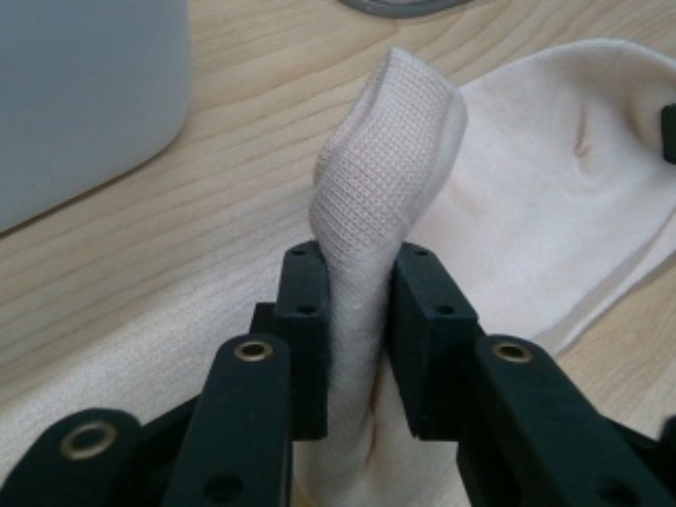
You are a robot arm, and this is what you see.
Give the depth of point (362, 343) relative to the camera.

9.3 centimeters.

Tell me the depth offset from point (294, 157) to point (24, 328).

-4.9 centimeters.

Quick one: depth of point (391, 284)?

9.6 centimeters.

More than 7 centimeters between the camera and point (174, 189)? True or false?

True.

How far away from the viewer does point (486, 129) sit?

16.5 centimeters.

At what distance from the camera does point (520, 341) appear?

7.3 centimeters.

